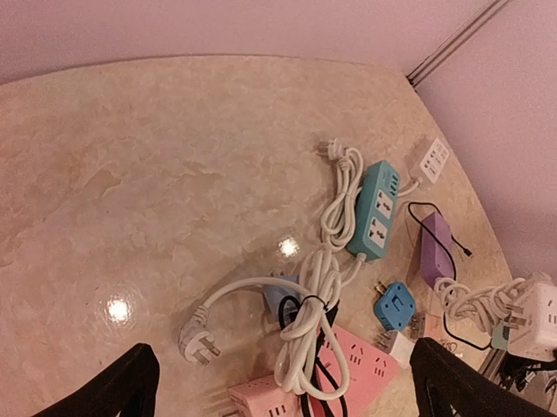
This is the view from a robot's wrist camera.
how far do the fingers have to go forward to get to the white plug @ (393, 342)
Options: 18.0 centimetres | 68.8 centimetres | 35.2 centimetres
18.0 centimetres
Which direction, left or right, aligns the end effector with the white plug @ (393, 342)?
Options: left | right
right
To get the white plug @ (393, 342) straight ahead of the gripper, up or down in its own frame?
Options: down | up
down
